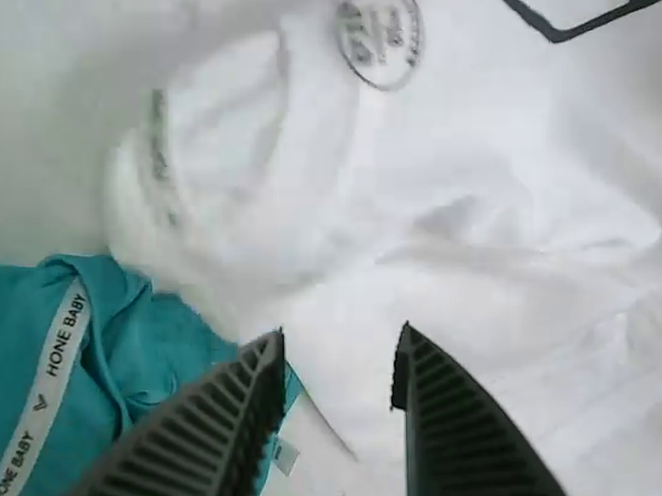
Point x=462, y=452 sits 8.9 cm from the camera.
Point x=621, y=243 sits 20.2 cm from the camera.
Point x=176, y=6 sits 17.8 cm from the camera.
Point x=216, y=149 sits 19.2 cm from the camera.
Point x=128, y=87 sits 18.7 cm from the camera.
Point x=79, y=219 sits 20.2 cm from the camera.
